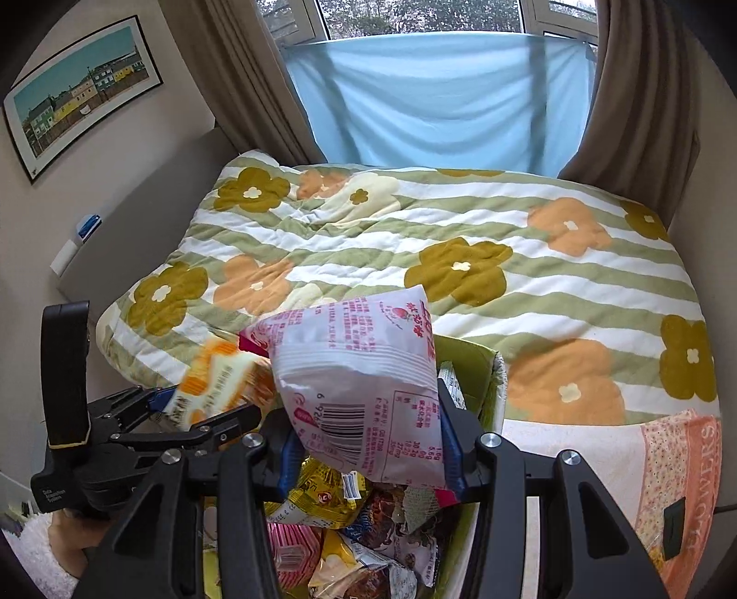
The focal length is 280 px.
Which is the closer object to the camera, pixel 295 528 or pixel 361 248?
pixel 295 528

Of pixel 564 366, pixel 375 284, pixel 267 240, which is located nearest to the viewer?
pixel 564 366

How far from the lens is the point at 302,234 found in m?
0.900

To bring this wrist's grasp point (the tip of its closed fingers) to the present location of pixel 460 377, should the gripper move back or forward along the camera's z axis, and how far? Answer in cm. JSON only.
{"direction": "forward", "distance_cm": 11.0}

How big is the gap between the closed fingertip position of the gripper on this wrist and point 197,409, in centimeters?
13.5

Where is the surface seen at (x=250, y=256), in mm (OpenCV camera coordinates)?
(-379, -184, 835)

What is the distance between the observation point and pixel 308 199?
0.981 meters

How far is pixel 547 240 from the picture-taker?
0.661 metres

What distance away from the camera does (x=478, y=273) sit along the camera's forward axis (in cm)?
64.5

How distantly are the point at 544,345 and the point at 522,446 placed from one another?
0.305 m

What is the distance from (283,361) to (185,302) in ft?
2.648

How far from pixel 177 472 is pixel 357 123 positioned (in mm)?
1439

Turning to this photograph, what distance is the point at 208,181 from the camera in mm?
1029

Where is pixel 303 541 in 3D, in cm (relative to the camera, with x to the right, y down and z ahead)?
(-5.8, 19.8, 18.3)

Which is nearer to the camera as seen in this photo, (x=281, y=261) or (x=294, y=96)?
(x=281, y=261)

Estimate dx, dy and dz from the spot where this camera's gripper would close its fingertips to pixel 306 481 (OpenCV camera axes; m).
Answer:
(-0.043, 0.075, 0.032)

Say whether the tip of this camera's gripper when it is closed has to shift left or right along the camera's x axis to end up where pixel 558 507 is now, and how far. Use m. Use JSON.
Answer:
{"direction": "right", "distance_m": 0.049}

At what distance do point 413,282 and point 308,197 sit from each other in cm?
59.5

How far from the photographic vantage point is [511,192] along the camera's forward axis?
0.780 meters

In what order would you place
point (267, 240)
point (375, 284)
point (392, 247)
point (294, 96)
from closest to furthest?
point (375, 284) → point (392, 247) → point (267, 240) → point (294, 96)

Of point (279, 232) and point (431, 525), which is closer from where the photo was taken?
point (431, 525)

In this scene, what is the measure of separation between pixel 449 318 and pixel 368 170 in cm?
71.0

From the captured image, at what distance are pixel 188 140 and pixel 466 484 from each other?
149.1 cm

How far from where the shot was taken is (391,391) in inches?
3.24

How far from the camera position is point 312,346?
87 mm

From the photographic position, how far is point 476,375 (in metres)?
0.229

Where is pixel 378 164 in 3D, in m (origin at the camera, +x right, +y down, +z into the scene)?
(0.047, -0.755, 1.286)
